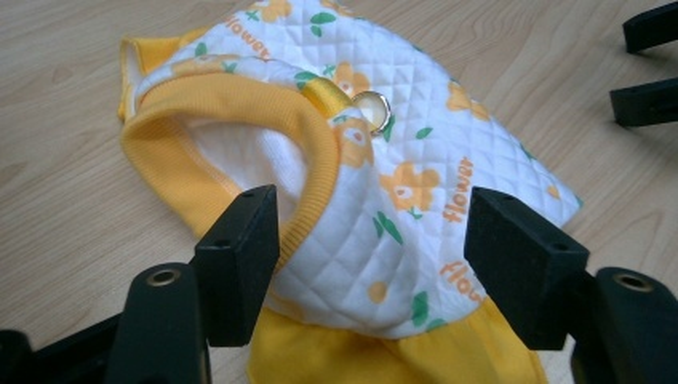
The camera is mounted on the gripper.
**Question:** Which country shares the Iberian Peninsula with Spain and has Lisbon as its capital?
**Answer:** The country is Portugal.

**Question:** In this image, which is closer: the yellow ribbed collar near 240,103 or the quilted garment near 384,160? Answer in a sentence.
**Answer:** The yellow ribbed collar is nearer the lens.

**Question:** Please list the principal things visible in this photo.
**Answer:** Floral garment, wood-grain surface, black gripper jaws, dark objects at the edge

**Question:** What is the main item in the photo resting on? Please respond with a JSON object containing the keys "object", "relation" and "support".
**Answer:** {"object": "quilted garment", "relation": "on", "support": "wood-grain surface"}

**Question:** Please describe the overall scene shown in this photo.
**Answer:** A small quilted garment, white with a printed floral pattern and yellow trim, lies on a surface with a light wood grain. Black gripper jaws extend into the view from the lower left and lower right. Two more dark objects are partly visible at the upper right edge.

**Question:** Determine whether the point at 82,100 is positioned at a distance of less than 40 centimeters from the camera.
**Answer:** yes

**Question:** Can you tell how far the point at 514,221 is from the camera? Answer in a sentence.
**Answer:** That's 7.5 centimeters.

